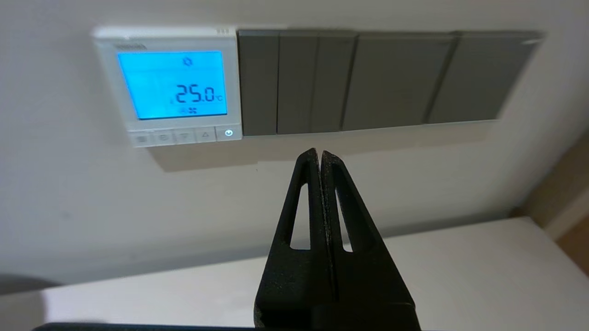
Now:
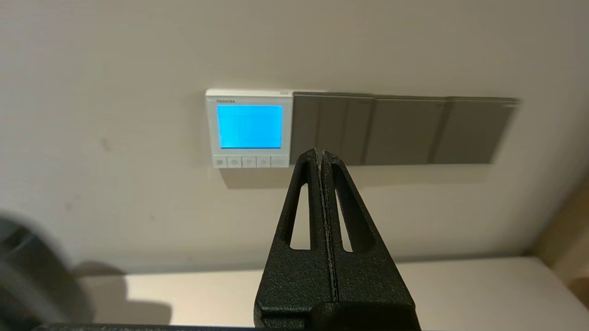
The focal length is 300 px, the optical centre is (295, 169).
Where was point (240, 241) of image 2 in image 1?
[193, 231]
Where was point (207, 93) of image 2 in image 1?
[96, 33]
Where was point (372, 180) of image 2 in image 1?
[350, 146]
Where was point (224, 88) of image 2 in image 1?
[127, 26]
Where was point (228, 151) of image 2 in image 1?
[152, 124]
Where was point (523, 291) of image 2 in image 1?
[515, 257]
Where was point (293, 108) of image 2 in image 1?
[238, 54]
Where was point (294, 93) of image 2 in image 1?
[239, 30]
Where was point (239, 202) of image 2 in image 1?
[183, 187]
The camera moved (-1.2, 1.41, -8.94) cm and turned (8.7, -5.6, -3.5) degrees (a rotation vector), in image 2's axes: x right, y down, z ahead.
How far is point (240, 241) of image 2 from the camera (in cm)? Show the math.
Match in image 1: (193, 231)
Lens distortion: small
Without the rotation = (193, 231) rotated by (-8.7, 5.6, 3.5) degrees = (216, 272)
Disparity in y = 272 - 241 = 31 px
Pixels from centre = 272 - 169 = 103 px
Depth = (focal length · move down - pixels from centre · move ahead) / disparity = (300 · 1.41 - 103 · (-8.94)) / 31 = (423 - (-920.82)) / 31 = 1343.82 / 31 = 43.3 cm
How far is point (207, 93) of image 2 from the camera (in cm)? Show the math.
Match in image 1: (96, 33)
Lens distortion: small
Without the rotation = (96, 33) rotated by (-8.7, 5.6, 3.5) degrees = (151, 81)
Disparity in x = 151 - 207 = -56 px
Pixels from centre = 151 - 295 = -144 px
Depth = (focal length · move right - pixels from centre · move ahead) / disparity = (300 · (-1.2) - (-144) · (-8.94)) / (-56) = (-360 - 1287.36) / (-56) = -1647.36 / (-56) = 29.4 cm
